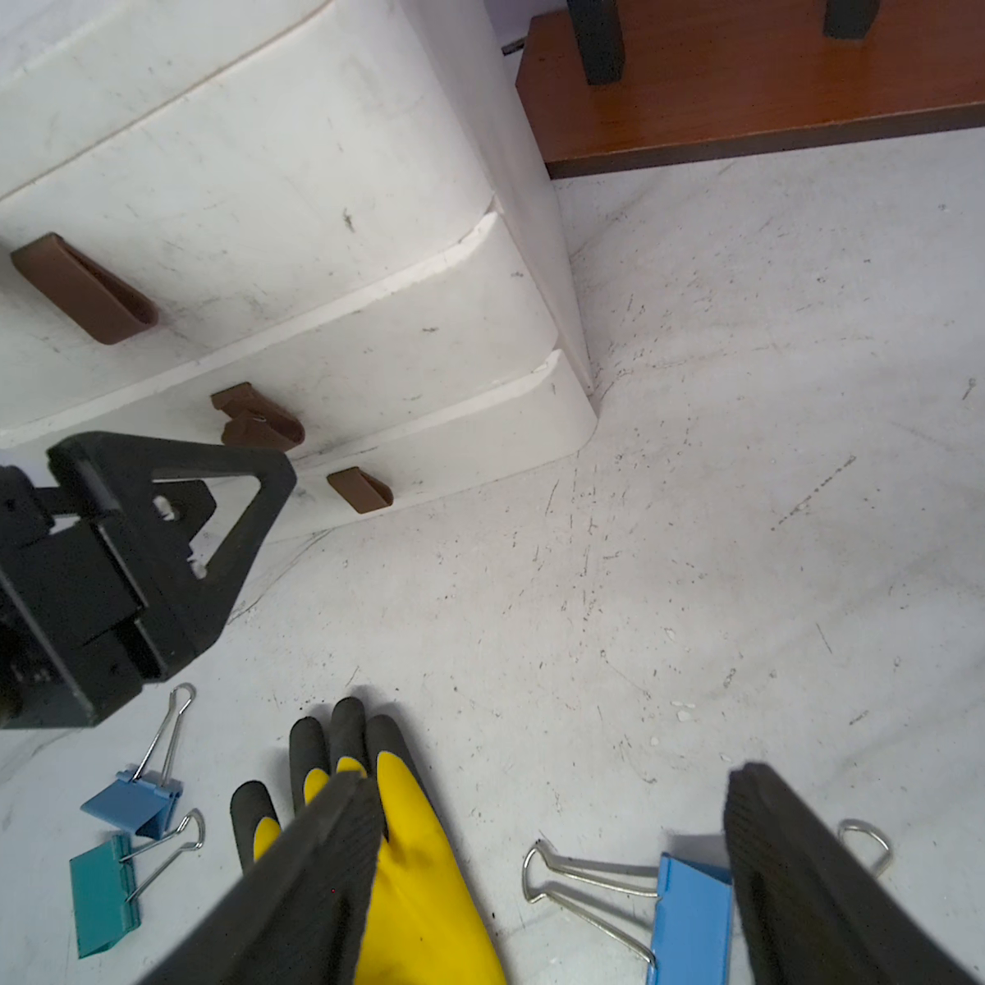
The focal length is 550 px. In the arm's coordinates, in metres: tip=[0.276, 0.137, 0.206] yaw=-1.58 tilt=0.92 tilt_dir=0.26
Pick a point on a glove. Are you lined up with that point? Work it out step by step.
Glove: at (426, 938)
Where the gripper would land if it went straight down: (684, 761)
Error right in the image ≈ -0.123 m
Error up in the image ≈ -0.072 m
Image right, in the arm's axes = (cos(yaw), sin(yaw)) = (cos(-1.58), sin(-1.58)) = (-0.009, -1.000)
Image up, in the arm's axes = (-sin(yaw), cos(yaw)) = (1.000, -0.009)
Move = error right × image right + error up × image up = -0.123 × (-0.009, -1.000) + (-0.072) × (1.000, -0.009) = (-0.071, 0.124) m
New position = tip + move = (0.276, 0.137) + (-0.071, 0.124) = (0.205, 0.261) m
Distance to move = √((-0.071)² + 0.124²) = 0.143 m
Lined up (within 0.02 m)? 0.143 ≥ 0.02, so no
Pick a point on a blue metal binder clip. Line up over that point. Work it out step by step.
Blue metal binder clip: at (689, 952)
Where the gripper would land if it went straight down: (684, 761)
Error right in the image ≈ -0.002 m
Error up in the image ≈ -0.065 m
Image right, in the arm's axes = (cos(yaw), sin(yaw)) = (cos(-1.58), sin(-1.58)) = (-0.009, -1.000)
Image up, in the arm's axes = (-sin(yaw), cos(yaw)) = (1.000, -0.009)
Move = error right × image right + error up × image up = -0.002 × (-0.009, -1.000) + (-0.065) × (1.000, -0.009) = (-0.065, 0.003) m
New position = tip + move = (0.276, 0.137) + (-0.065, 0.003) = (0.211, 0.140) m
Distance to move = √((-0.065)² + 0.003²) = 0.065 m
Lined up before moving (within 0.02 m)? 0.065 ≥ 0.02, so no
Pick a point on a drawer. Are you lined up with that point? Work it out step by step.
Drawer: at (448, 330)
Where the gripper would land if it went straight down: (684, 761)
Error right in the image ≈ -0.066 m
Error up in the image ≈ 0.153 m
Image right, in the arm's axes = (cos(yaw), sin(yaw)) = (cos(-1.58), sin(-1.58)) = (-0.009, -1.000)
Image up, in the arm's axes = (-sin(yaw), cos(yaw)) = (1.000, -0.009)
Move = error right × image right + error up × image up = -0.066 × (-0.009, -1.000) + 0.153 × (1.000, -0.009) = (0.154, 0.065) m
New position = tip + move = (0.276, 0.137) + (0.154, 0.065) = (0.430, 0.202) m
Distance to move = √(0.154² + 0.065²) = 0.167 m
Lined up (within 0.02 m)? 0.167 ≥ 0.02, so no
